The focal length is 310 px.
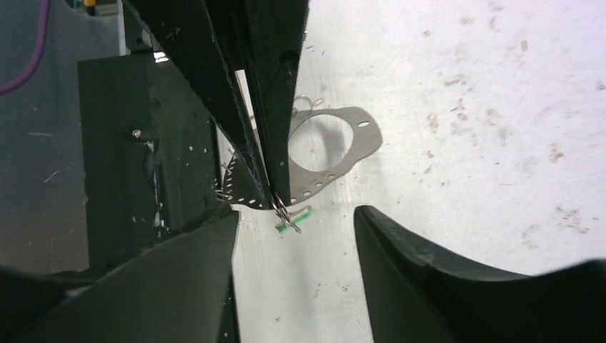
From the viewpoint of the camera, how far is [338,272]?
305 mm

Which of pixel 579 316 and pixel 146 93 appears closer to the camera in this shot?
pixel 579 316

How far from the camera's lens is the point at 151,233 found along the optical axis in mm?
305

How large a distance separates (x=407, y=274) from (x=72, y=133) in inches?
14.10

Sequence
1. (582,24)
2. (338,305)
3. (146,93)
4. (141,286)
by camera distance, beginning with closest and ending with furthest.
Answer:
(141,286), (338,305), (146,93), (582,24)

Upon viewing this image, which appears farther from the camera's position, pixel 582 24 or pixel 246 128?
pixel 582 24

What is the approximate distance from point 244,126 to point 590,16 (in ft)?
1.441

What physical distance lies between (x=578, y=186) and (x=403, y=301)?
348 mm

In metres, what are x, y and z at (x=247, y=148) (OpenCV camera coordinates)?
(-0.023, -0.010, 0.135)

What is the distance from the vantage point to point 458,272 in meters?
0.066

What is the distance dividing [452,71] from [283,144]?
0.913 feet

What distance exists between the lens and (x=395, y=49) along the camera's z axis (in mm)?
337

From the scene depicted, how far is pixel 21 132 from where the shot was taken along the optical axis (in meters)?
0.316

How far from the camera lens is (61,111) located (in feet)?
1.049

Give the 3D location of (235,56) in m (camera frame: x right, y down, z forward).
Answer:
(-0.024, -0.043, 0.115)

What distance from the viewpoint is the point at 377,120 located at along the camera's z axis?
12.83 inches

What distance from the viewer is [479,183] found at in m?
0.319
